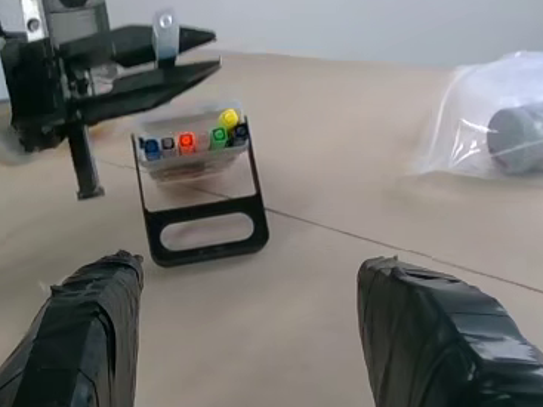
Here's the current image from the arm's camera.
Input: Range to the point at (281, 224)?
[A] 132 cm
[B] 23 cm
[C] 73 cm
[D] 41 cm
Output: D
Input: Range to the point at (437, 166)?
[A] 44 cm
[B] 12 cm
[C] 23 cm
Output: A
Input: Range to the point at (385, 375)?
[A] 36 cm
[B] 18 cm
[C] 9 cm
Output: C
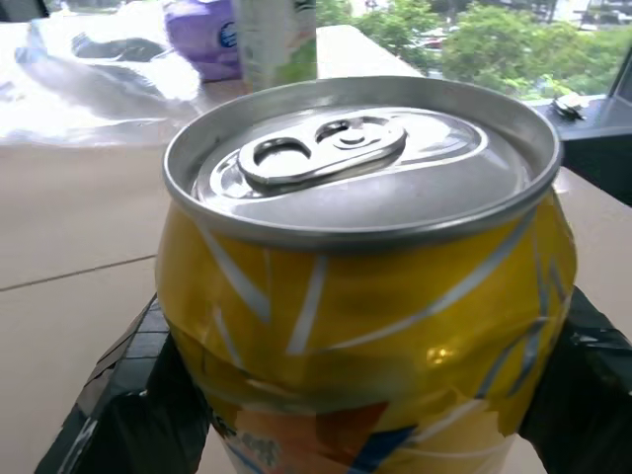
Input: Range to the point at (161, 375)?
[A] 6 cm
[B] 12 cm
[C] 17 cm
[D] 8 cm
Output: A
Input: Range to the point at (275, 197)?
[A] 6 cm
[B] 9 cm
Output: A
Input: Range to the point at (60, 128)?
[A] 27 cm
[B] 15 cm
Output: A
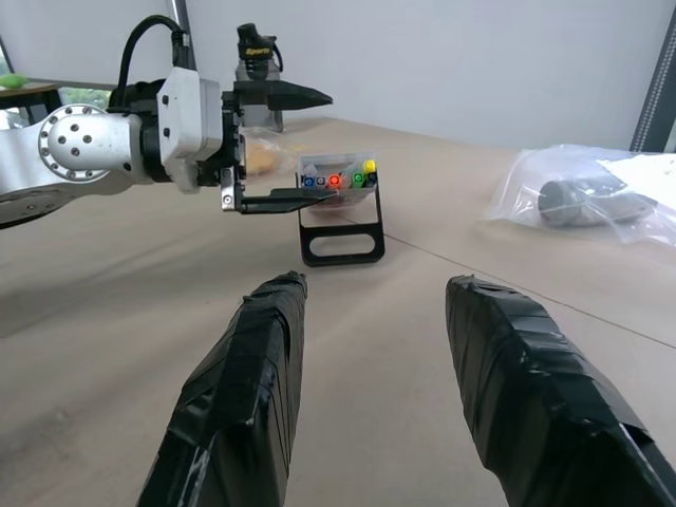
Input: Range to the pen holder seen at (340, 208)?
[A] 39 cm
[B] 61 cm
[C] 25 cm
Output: A
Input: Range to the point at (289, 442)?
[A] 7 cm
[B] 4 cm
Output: A
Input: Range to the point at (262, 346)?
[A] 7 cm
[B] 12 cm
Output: A
